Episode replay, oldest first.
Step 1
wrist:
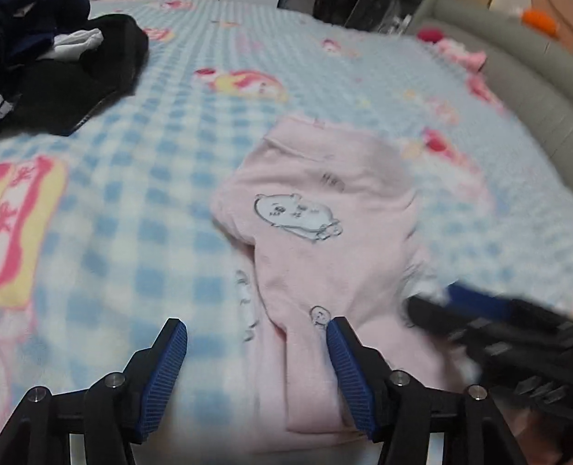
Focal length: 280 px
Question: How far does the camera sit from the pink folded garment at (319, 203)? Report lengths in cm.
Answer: 15.7 centimeters

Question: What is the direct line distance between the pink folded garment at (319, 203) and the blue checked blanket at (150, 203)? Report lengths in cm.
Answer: 9.6 centimeters

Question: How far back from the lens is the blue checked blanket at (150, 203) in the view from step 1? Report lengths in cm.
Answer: 14.8 centimeters

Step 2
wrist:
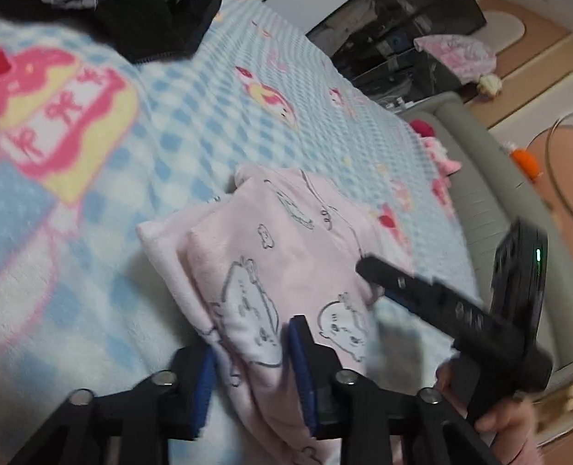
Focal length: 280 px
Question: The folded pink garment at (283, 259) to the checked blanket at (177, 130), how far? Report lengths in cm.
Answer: 11.7 centimeters

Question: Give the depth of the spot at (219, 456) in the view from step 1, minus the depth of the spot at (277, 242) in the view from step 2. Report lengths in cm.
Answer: -5.9 centimeters

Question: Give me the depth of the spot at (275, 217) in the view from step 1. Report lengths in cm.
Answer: 14.6 centimeters

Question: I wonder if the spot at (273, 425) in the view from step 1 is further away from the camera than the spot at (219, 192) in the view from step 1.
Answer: no

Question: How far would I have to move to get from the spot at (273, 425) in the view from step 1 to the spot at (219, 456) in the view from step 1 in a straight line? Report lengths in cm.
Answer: 2.4 centimeters

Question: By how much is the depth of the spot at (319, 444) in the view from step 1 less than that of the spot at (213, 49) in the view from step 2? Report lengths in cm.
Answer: 23.2 centimeters

